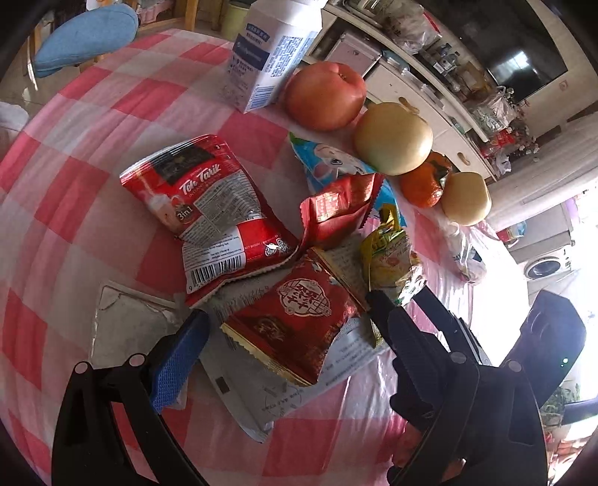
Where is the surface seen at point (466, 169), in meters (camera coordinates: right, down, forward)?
(1.133, -0.531, 1.208)

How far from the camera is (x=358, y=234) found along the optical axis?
0.174m

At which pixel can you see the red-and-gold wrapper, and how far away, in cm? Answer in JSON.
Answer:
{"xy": [299, 322], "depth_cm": 9.9}

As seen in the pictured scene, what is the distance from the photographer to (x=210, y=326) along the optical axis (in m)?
0.106

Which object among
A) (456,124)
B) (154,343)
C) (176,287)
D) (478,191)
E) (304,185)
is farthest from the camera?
(456,124)

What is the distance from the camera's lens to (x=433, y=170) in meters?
0.214

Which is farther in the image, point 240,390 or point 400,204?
point 400,204

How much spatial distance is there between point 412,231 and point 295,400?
0.668 feet

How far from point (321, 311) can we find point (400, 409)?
0.205 feet

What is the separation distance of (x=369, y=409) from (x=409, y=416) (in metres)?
0.100

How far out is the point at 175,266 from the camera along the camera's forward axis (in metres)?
0.123

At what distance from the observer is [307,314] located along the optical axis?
0.102 metres

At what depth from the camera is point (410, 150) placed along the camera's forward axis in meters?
0.184

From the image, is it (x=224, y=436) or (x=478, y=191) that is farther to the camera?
(x=478, y=191)

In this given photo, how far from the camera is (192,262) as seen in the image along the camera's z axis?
10.5 centimetres

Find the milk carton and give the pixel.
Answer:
(273, 49)

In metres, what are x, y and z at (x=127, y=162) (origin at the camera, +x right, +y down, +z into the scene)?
(-0.124, -0.061, 0.122)

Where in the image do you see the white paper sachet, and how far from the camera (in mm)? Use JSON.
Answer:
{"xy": [269, 393], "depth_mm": 103}

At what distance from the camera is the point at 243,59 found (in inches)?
5.18

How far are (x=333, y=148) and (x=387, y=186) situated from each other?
2.23 inches
